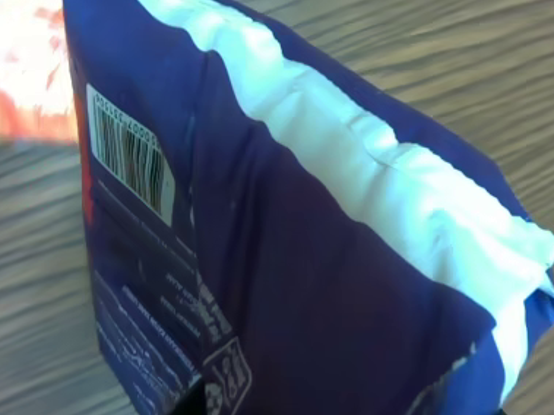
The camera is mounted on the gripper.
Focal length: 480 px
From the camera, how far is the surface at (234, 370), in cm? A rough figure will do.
8 centimeters
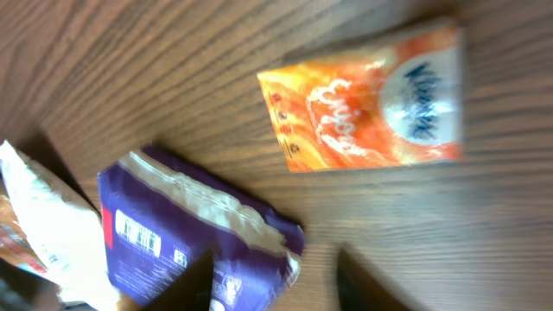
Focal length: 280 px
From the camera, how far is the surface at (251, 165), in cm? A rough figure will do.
18 centimeters
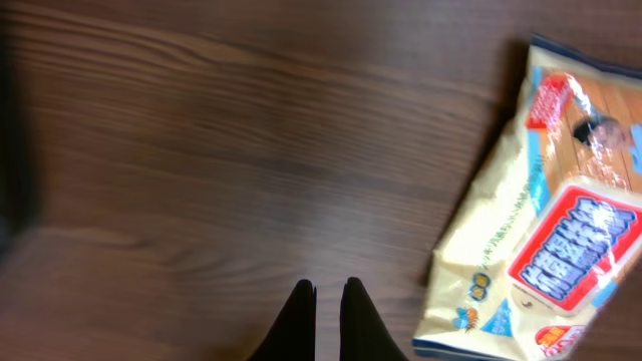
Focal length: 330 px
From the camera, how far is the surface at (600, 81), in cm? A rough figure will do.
17 centimeters
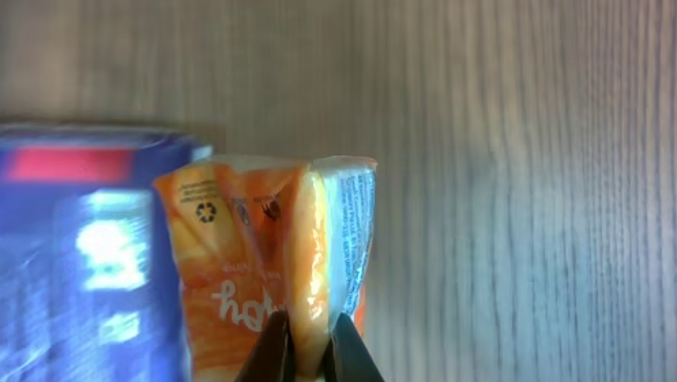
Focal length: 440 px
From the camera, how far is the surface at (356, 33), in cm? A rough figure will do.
21 centimeters
